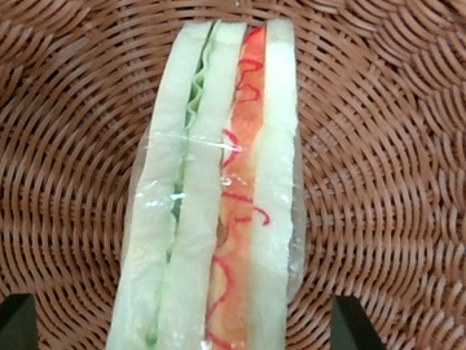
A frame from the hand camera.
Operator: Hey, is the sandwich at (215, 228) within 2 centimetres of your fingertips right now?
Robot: No.
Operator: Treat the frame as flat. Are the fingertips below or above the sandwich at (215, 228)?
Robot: Below.
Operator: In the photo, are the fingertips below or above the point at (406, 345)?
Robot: Above.
